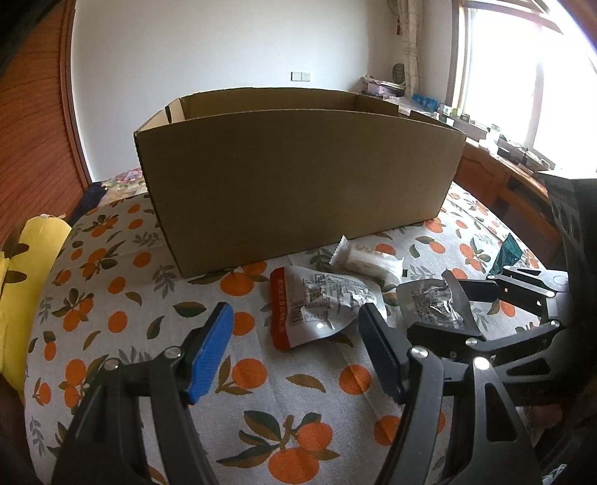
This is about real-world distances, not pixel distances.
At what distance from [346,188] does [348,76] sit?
2177 millimetres

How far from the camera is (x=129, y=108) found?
1.18 meters

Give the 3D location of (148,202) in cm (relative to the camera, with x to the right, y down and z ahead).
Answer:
(-20.0, -6.0, 25.8)

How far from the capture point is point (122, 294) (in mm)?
153

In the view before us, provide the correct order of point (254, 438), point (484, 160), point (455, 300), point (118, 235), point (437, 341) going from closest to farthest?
point (254, 438), point (437, 341), point (455, 300), point (118, 235), point (484, 160)

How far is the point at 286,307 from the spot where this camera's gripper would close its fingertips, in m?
0.03

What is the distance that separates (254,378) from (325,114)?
16.6cm

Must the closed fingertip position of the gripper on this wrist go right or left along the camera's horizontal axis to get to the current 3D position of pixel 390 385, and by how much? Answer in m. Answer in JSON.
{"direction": "right", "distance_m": 0.034}

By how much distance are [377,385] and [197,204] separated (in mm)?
162

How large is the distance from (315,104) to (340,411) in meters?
0.39

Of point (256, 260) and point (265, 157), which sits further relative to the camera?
point (256, 260)

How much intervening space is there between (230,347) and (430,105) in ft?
6.80

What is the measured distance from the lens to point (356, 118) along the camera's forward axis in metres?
0.13

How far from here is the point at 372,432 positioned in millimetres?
96

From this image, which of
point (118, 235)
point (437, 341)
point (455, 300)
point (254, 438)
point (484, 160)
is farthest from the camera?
point (484, 160)

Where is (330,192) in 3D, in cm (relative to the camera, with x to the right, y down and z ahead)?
(2.5, -4.1, 16.8)

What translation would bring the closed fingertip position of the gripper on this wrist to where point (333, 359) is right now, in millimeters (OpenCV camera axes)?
(24, 38, 3)

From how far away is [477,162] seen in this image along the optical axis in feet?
3.17

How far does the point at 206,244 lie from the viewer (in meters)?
0.16

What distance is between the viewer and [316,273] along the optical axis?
17.1 centimetres

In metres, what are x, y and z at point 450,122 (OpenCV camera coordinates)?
(1.163, -0.946, 1.248)

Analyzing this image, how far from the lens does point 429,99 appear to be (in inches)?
53.83

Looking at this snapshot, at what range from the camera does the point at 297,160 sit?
0.453ft

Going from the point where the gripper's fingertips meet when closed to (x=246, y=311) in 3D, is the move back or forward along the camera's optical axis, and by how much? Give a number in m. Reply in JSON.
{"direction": "forward", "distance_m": 0.027}

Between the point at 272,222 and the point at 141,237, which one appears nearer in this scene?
the point at 272,222

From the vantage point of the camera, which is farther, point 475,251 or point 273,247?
point 475,251

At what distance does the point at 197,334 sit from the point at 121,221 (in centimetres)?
23.9
